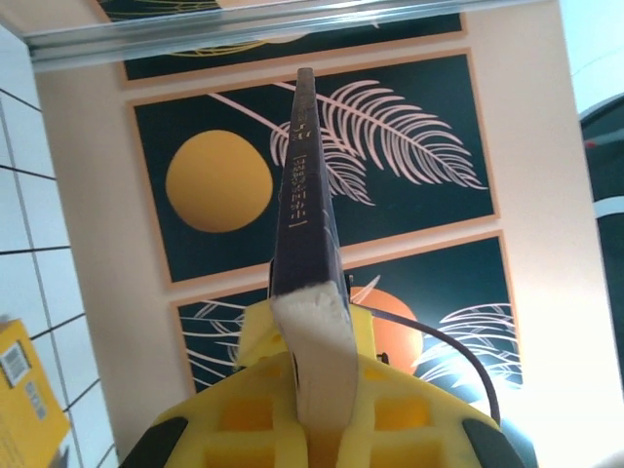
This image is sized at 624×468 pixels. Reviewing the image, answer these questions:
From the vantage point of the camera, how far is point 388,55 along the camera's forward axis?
0.71 meters

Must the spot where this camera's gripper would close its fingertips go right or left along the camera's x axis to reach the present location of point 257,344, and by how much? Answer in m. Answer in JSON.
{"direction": "left", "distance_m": 0.025}

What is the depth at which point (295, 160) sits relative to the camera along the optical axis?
0.10 m

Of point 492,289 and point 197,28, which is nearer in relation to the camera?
point 197,28

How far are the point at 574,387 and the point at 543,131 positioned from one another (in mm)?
533

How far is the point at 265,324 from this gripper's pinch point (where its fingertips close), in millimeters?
91

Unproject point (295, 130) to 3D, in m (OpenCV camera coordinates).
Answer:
(-0.004, -0.033, 0.120)

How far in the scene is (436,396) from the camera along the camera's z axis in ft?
0.23

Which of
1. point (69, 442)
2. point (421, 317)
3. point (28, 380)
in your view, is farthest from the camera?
point (421, 317)

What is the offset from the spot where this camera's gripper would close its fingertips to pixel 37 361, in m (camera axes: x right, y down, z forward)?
(-0.297, 0.101, 0.320)

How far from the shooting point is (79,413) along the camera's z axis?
49.8 cm

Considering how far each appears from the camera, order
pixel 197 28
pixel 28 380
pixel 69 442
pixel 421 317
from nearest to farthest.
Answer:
pixel 28 380, pixel 69 442, pixel 197 28, pixel 421 317

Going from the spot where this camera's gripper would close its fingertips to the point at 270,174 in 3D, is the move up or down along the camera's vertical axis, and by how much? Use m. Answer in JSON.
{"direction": "up", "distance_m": 0.145}

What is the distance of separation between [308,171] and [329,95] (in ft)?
2.13

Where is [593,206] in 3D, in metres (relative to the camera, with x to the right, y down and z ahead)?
(0.579, -0.061, 0.780)

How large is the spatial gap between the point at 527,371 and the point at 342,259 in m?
0.45

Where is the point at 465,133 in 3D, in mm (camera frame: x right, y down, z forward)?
(297, -197, 734)

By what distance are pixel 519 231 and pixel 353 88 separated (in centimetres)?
42.6

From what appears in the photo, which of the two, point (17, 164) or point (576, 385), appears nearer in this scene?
point (17, 164)

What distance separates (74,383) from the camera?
50.2 centimetres

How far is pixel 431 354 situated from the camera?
2.401 feet

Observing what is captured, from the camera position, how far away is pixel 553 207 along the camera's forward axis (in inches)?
30.15

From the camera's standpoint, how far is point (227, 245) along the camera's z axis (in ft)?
2.23

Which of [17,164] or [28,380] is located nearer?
[28,380]

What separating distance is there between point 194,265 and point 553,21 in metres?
0.84

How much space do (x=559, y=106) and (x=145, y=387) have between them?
943 mm

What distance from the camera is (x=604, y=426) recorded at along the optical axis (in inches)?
32.19
